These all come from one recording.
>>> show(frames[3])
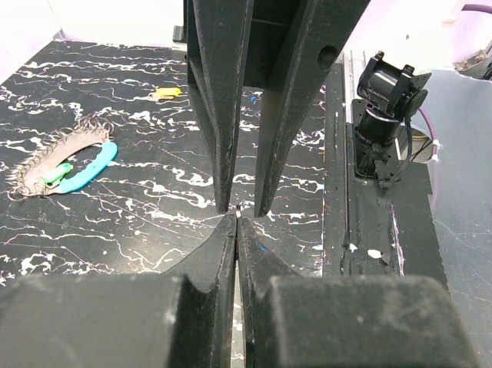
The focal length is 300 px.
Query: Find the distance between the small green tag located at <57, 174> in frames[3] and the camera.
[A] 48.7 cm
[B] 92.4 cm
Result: A
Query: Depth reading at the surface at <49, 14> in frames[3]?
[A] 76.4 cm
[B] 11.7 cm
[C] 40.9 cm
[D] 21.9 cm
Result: A
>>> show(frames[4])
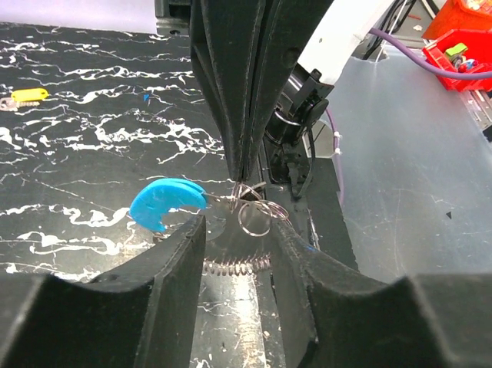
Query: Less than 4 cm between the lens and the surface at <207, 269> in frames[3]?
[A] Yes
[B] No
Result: B
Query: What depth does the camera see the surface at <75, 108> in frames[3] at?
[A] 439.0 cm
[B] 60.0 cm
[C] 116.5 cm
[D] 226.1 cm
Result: B
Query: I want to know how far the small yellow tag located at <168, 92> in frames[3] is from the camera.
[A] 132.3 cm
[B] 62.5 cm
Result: B
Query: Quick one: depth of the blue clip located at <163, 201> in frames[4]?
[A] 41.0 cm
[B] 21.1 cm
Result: B
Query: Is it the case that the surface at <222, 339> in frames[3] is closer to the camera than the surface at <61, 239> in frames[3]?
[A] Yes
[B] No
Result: A
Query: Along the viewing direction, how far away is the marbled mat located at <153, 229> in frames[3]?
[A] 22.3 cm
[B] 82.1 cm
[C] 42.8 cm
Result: C
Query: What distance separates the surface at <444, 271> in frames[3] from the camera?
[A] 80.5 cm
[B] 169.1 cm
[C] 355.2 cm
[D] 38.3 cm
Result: D
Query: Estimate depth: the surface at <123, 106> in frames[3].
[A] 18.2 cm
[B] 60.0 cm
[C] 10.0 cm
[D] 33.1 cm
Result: B
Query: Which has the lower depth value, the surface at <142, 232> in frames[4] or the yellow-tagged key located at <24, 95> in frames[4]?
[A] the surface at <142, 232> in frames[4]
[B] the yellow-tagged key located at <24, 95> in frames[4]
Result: A
